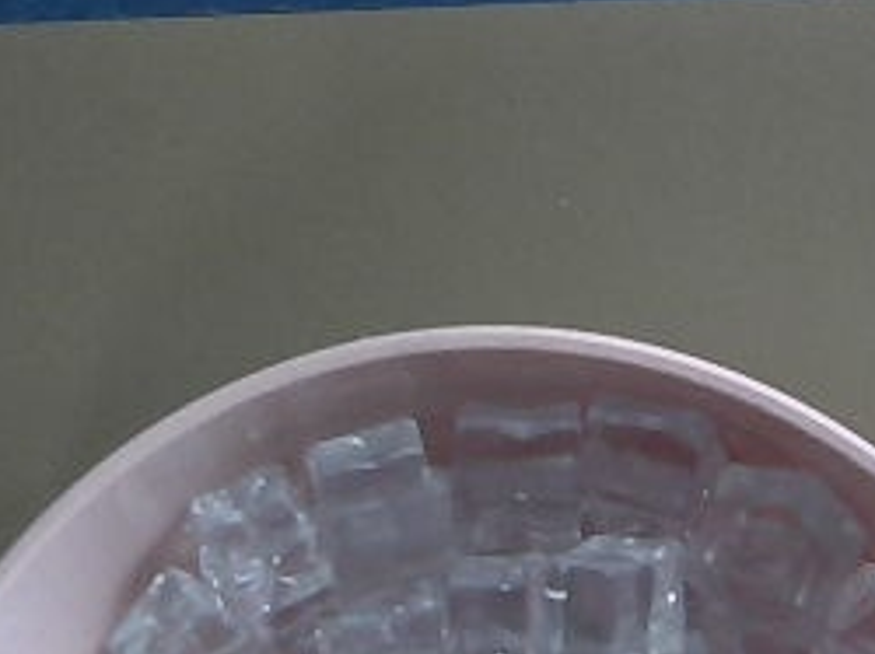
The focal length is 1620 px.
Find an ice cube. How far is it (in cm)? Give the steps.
Location: (512, 449)
Opposite edges: (516, 407), (516, 550)
Span in the image = 550 - 407 = 143 px
Actual span ≈ 2.7 cm
Depth = focal length * actual span / span in the image = 1620 * 2.7 / 143 = 30.6 cm
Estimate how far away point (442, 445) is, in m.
0.292
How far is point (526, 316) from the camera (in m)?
0.348
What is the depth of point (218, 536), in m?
0.291
